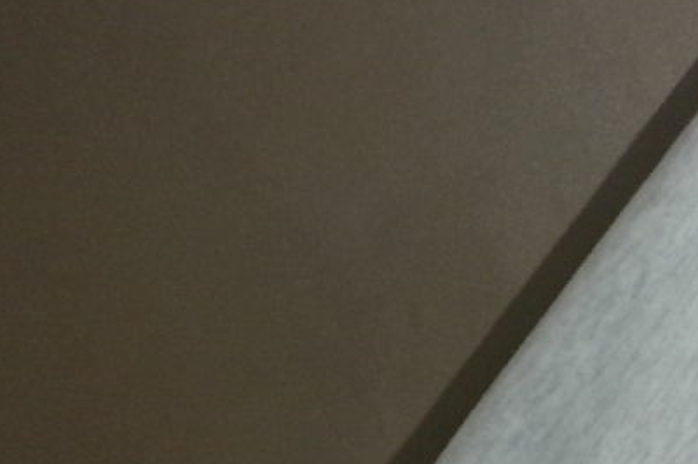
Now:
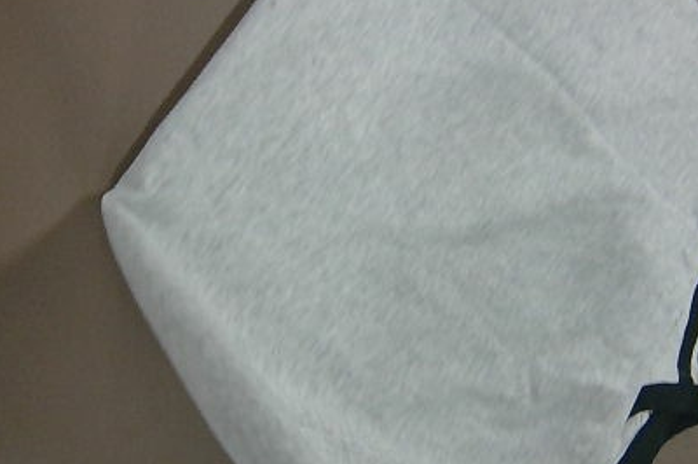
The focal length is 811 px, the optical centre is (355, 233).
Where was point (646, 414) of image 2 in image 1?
out of view
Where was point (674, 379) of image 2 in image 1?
out of view
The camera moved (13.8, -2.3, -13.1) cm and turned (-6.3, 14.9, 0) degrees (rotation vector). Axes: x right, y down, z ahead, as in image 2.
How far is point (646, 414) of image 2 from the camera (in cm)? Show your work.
In image 1: out of view, so can't triangulate
Estimated depth: about 50.7 cm
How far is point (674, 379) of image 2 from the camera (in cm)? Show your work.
In image 1: out of view, so can't triangulate
Estimated depth: about 51.7 cm
